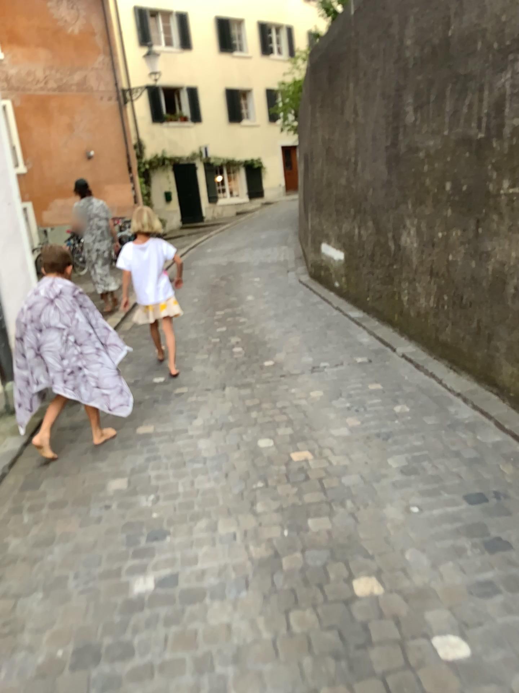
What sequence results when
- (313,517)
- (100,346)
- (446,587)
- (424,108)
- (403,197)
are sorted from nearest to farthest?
(446,587)
(313,517)
(100,346)
(424,108)
(403,197)

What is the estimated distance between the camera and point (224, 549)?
2.26 meters

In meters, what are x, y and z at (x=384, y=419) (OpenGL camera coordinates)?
(0.71, -0.43, -3.31)

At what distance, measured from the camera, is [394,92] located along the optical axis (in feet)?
14.8

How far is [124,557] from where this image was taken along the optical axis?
2.26 metres

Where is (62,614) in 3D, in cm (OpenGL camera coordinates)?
(-69, -93, -198)

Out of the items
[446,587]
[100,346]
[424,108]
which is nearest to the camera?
[446,587]

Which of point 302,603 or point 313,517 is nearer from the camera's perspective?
point 302,603

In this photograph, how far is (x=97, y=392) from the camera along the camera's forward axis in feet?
9.82

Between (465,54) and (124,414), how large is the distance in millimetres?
2943

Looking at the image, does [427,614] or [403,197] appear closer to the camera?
[427,614]

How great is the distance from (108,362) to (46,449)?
0.58 metres

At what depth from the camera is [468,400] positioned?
344 cm

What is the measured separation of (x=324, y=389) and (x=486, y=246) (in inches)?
52.9

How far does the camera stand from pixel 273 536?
232 cm

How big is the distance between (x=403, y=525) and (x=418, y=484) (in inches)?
13.2

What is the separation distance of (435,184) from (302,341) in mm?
1670

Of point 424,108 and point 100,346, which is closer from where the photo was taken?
point 100,346

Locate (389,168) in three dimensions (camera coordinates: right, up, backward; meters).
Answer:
(1.06, 1.46, -4.73)

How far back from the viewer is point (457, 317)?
12.4ft

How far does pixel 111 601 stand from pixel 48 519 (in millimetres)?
688

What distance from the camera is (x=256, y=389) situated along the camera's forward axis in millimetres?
3938

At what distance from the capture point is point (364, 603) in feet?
6.31
